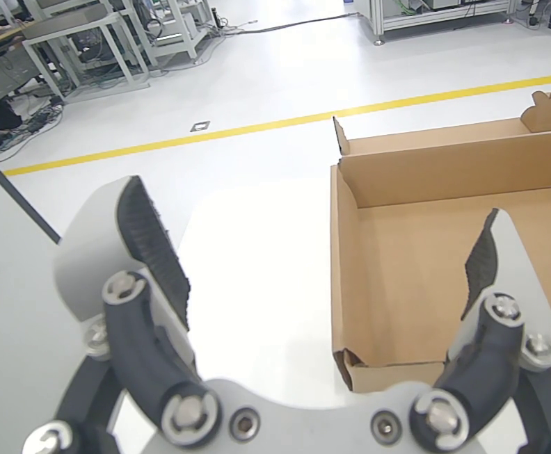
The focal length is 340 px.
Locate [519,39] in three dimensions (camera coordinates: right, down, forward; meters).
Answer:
(1.873, -1.435, 2.184)

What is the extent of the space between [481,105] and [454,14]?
1.407m

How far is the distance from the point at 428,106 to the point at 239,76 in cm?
174.5

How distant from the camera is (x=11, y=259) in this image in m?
0.489

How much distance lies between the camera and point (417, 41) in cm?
255.0

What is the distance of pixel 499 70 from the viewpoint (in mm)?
1958

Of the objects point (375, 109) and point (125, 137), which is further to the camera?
point (125, 137)

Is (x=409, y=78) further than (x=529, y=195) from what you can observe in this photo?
Yes

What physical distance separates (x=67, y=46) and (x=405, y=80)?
3.892m

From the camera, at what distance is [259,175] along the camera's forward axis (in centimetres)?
182.3

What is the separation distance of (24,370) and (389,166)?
1.827ft

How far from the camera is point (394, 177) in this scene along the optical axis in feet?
1.193

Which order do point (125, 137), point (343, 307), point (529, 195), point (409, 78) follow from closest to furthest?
1. point (343, 307)
2. point (529, 195)
3. point (409, 78)
4. point (125, 137)

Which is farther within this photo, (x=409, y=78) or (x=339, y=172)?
(x=409, y=78)

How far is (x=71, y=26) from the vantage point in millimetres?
3119

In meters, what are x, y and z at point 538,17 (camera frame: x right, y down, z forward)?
(2.234, -1.786, 2.356)

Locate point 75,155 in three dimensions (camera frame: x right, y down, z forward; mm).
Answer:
(-1490, -535, 2568)

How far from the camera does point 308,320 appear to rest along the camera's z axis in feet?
1.047

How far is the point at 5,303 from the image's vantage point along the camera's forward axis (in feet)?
1.571

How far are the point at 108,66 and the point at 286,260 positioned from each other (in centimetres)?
456.6

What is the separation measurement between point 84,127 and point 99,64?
1.579m

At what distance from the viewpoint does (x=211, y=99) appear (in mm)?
2701

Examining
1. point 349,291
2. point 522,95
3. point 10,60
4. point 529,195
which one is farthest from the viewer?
point 10,60
